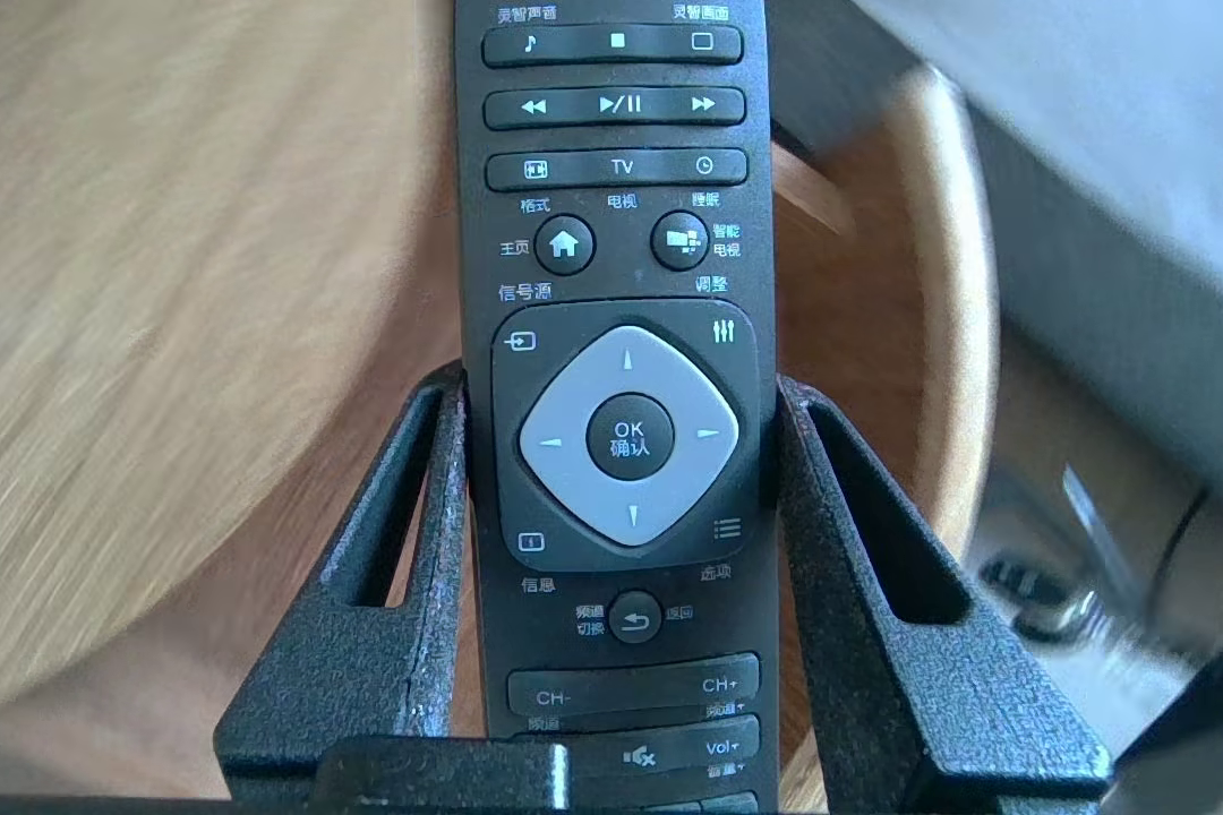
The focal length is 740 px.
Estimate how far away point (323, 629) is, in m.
0.08
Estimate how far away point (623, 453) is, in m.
0.11
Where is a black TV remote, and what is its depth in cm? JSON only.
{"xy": [614, 185], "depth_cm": 11.5}
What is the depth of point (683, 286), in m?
0.12
